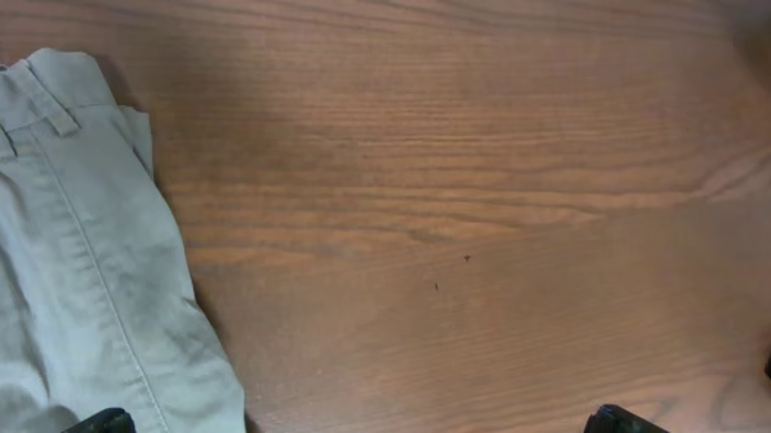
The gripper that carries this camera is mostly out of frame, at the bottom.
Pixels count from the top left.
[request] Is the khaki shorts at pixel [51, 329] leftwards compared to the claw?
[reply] yes
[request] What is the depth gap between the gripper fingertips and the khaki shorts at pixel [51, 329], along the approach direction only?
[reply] Still 12.9 cm.
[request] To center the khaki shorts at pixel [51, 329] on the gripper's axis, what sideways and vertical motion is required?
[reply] Shift 15.7 cm left and 6.3 cm down.
